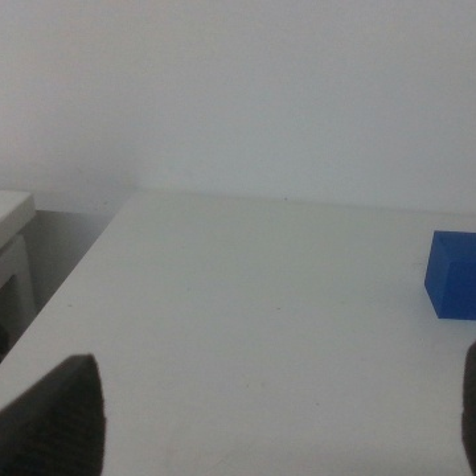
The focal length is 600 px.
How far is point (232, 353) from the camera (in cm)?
41.8
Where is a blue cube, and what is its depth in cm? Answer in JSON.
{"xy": [474, 265], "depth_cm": 44.0}
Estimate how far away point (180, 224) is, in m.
0.609
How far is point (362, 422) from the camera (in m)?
0.362
